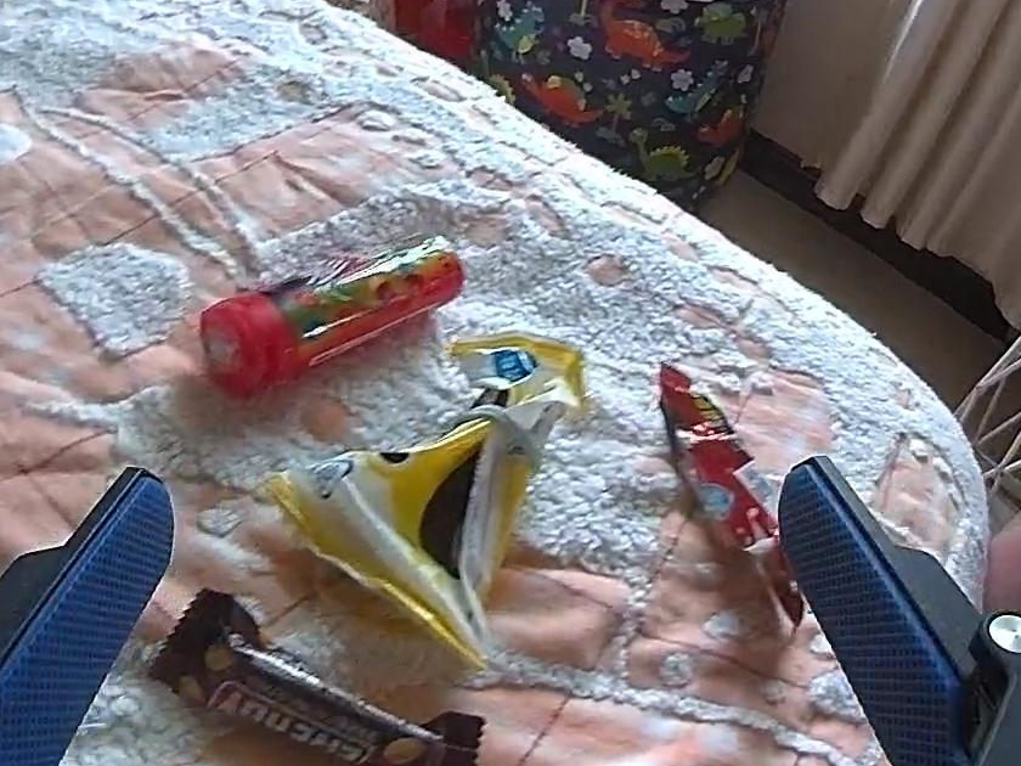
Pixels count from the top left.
If you had to point to where the red-capped tube isn't, would you point right or left of centre? Answer in JSON. -> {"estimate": "right"}
Where would the red-capped tube land, bottom or top, once the image is given a quarter-turn counterclockwise? Answer in JSON. -> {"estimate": "bottom"}
